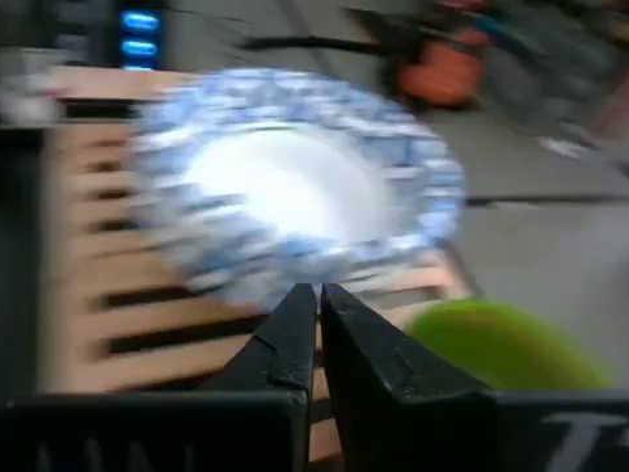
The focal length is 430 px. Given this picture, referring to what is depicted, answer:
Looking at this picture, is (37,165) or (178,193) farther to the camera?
(37,165)

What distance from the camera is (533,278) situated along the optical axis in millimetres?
1794

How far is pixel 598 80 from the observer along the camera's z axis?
2.87m

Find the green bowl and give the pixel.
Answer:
(497, 344)

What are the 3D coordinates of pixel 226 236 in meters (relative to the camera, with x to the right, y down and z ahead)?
(-0.040, 0.000, 0.189)

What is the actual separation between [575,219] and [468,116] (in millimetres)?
830

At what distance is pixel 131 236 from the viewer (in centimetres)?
24.5

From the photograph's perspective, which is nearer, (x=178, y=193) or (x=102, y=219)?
(x=178, y=193)

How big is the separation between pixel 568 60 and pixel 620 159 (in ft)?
2.31

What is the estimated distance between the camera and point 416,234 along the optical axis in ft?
0.70

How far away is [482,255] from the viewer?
1.80 metres

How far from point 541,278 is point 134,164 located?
1900 mm

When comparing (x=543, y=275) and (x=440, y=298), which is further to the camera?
(x=543, y=275)

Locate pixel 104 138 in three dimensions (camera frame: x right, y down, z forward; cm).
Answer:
(-15.0, -6.9, 29.4)

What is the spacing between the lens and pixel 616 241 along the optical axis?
2.14 metres

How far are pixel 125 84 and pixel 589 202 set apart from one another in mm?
2406

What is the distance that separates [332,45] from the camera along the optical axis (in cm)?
273.8

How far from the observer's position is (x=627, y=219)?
2305 mm
